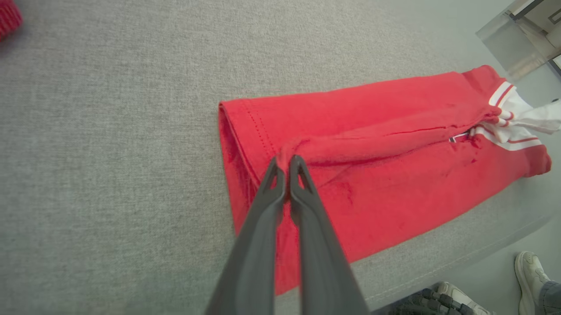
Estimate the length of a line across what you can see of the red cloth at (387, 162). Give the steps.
Actual size ≈ 14.4 cm
Edge pixels: (376, 82), (398, 243)
Size in the image = √((398 - 376)² + (243 - 82)²) = 162 px
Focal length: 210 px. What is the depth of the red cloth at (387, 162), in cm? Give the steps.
Distance from the camera = focal length × actual size / size in the image = 210 × 14.4 / 162 = 18.7 cm
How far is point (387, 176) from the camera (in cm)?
17.6
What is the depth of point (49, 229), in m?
0.098
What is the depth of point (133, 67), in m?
0.137
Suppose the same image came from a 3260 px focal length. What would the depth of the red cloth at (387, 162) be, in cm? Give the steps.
Distance from the camera = focal length × actual size / size in the image = 3260 × 14.4 / 162 = 289.8 cm
